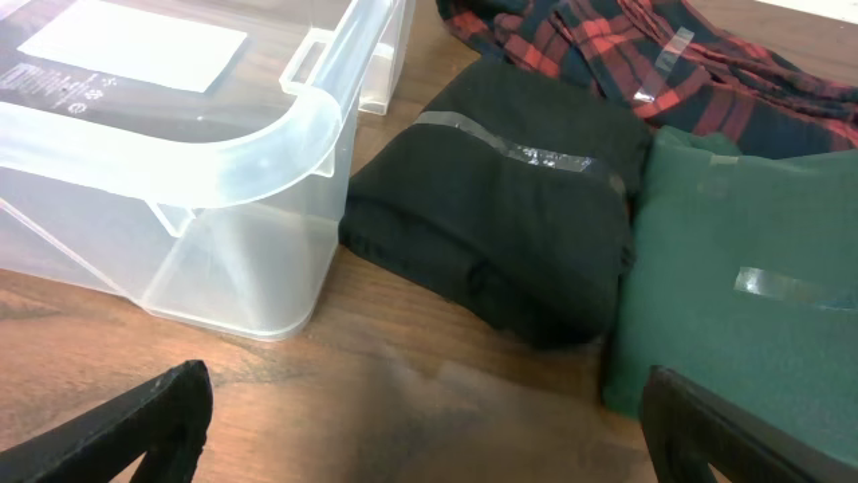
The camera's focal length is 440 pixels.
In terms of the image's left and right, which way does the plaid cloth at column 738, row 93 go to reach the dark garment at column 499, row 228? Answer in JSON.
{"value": "left"}

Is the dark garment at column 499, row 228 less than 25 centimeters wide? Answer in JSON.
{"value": true}

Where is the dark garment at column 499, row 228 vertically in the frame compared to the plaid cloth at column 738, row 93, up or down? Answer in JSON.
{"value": "down"}

